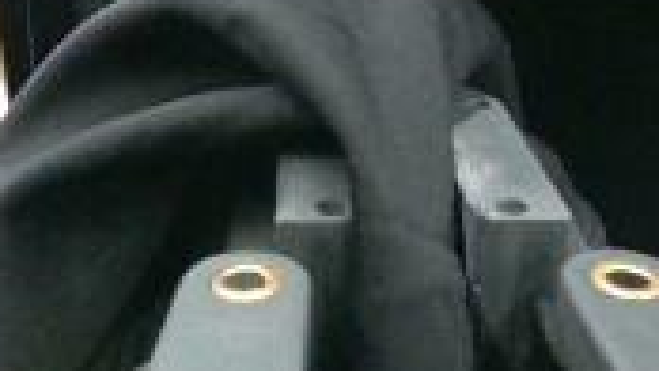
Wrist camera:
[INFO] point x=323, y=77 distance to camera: 9.4 cm
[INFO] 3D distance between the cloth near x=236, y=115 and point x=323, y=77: 1.3 cm
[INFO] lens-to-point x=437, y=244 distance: 8.6 cm
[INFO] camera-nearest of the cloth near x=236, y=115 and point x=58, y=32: the cloth near x=236, y=115
